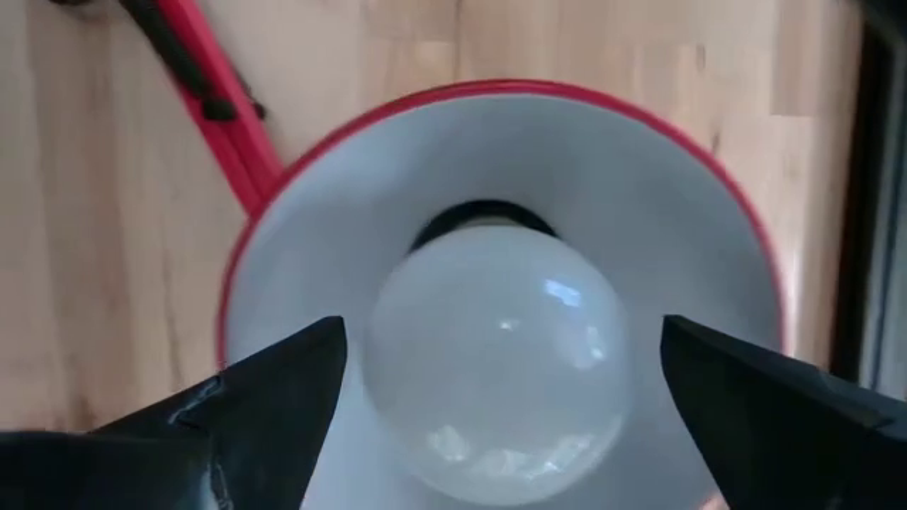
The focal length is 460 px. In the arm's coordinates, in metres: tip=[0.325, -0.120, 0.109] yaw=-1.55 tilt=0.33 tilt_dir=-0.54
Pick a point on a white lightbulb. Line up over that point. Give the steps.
White lightbulb: at (495, 353)
Going straight down, the gripper lands at: (505, 333)
Error right in the picture ≈ -0.008 m
Error up in the picture ≈ 0.001 m
Picture right, in the arm's axes = (cos(yaw), sin(yaw)) = (cos(-1.55), sin(-1.55)) = (0.021, -1.000)
Picture up, in the arm's axes = (-sin(yaw), cos(yaw)) = (1.000, 0.021)
Move = error right × picture right + error up × picture up = -0.008 × (0.021, -1.000) + 0.001 × (1.000, 0.021) = (0.001, 0.008) m
Target = tip + move = (0.325, -0.120) + (0.001, 0.008) = (0.326, -0.112) m
Length of the move = √(0.001² + 0.008²) = 0.008 m
Lined up before moving (within 0.02 m)? 0.008 < 0.02, so yes
